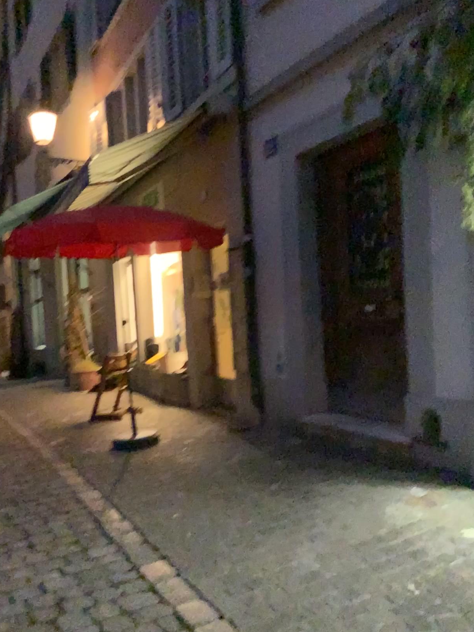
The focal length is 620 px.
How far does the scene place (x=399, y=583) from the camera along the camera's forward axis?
261 cm

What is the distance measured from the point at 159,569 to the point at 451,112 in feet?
9.46

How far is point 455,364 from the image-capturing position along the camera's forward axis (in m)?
3.86

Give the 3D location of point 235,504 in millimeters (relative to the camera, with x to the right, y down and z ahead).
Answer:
(-10, 1121, 3680)

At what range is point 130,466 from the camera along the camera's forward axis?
4.67 metres

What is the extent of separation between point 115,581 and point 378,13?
3919 millimetres

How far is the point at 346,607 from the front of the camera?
246 centimetres

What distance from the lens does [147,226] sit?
15.9 ft

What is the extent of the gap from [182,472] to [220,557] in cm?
144

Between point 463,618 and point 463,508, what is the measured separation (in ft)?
3.47

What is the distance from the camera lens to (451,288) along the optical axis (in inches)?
151

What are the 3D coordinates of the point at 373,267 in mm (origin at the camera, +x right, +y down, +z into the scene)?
(1044, -370, 4812)

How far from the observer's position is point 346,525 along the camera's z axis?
3.24 m

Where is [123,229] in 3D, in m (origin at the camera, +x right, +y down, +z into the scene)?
(-0.88, -0.67, 4.84)

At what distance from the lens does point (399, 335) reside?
4.62 m

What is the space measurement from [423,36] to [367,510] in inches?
104

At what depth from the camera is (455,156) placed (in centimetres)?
374
